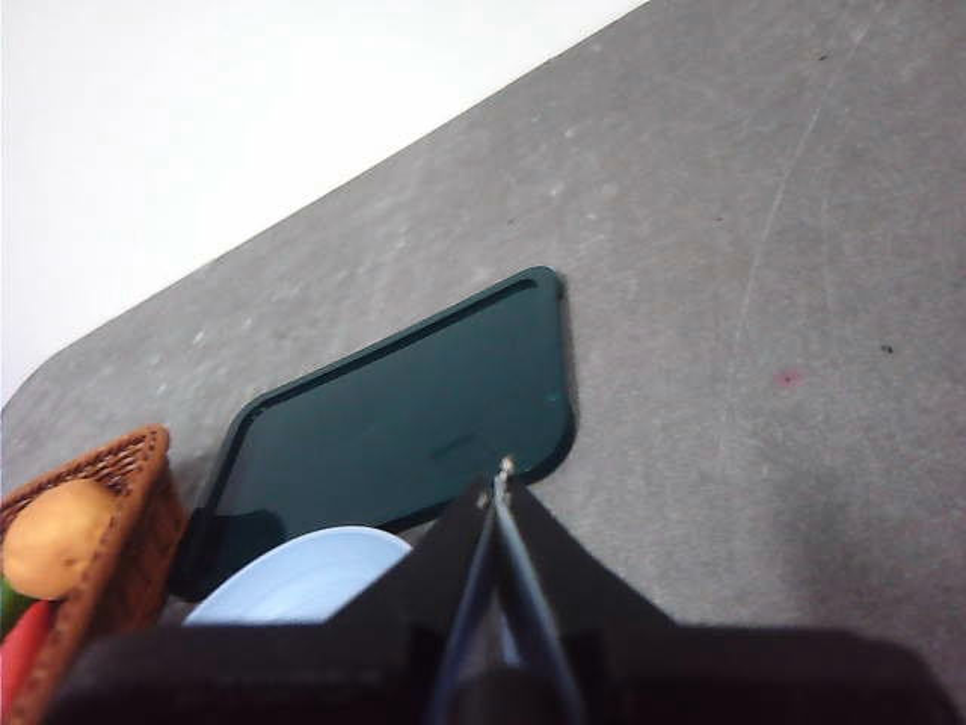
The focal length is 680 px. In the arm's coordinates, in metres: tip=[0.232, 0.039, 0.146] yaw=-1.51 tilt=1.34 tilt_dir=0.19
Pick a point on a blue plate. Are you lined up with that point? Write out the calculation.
Blue plate: pixel (304, 580)
Where the gripper would land if lowered vertically: below the picture
Gap right in the picture ≈ -0.166 m
Gap up in the picture ≈ 0.117 m
Picture right, in the arm's axes = (cos(yaw), sin(yaw)) = (cos(-1.51), sin(-1.51)) = (0.061, -0.998)
Picture up, in the arm's axes = (-sin(yaw), cos(yaw)) = (0.998, 0.061)
Move = gap right × picture right + gap up × picture up = -0.166 × (0.061, -0.998) + 0.117 × (0.998, 0.061) = (0.107, 0.173) m
New position = tip + move = (0.232, 0.039) + (0.107, 0.173) = (0.339, 0.212) m
Distance to move = √(0.107² + 0.173²) = 0.203 m
Lined up (within 0.02 m)? 0.203 ≥ 0.02, so no
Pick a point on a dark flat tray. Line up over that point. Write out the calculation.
Dark flat tray: pixel (400, 416)
Where the gripper would land if lowered vertically: below the picture
Gap right in the picture ≈ -0.125 m
Gap up in the picture ≈ 0.216 m
Picture right, in the arm's axes = (cos(yaw), sin(yaw)) = (cos(-1.51), sin(-1.51)) = (0.061, -0.998)
Picture up, in the arm's axes = (-sin(yaw), cos(yaw)) = (0.998, 0.061)
Move = gap right × picture right + gap up × picture up = -0.125 × (0.061, -0.998) + 0.216 × (0.998, 0.061) = (0.208, 0.138) m
New position = tip + move = (0.232, 0.039) + (0.208, 0.138) = (0.440, 0.177) m
Distance to move = √(0.208² + 0.138²) = 0.250 m
Lined up before the move (within 0.02 m)? 0.250 ≥ 0.02, so no
